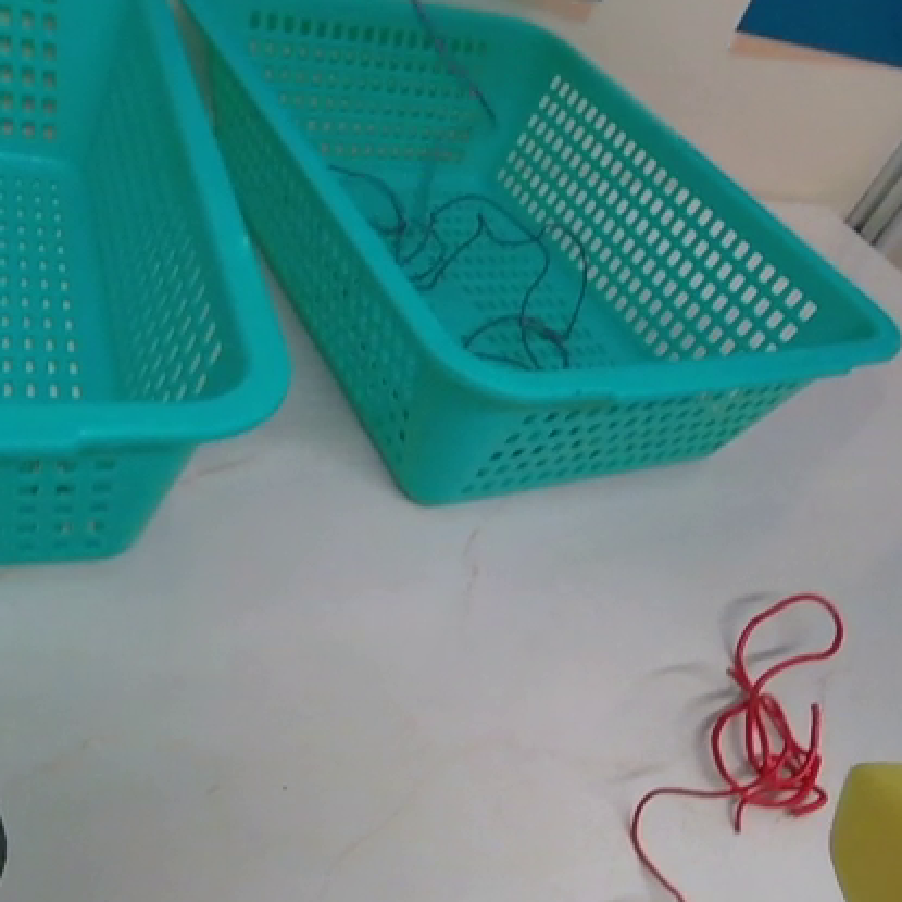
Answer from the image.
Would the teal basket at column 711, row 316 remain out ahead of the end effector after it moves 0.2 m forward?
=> yep
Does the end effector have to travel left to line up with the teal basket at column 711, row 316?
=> nope
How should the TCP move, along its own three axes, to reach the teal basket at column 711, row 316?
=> right 0.167 m, then down 0.045 m, then forward 0.397 m
